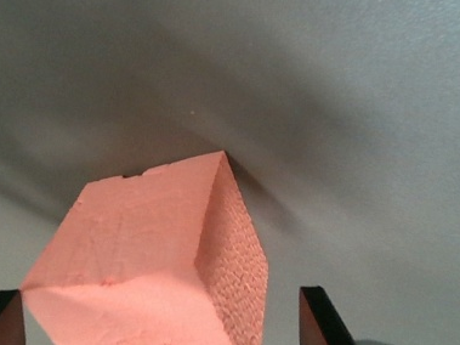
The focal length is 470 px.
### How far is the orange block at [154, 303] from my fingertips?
Approximately 3 cm.

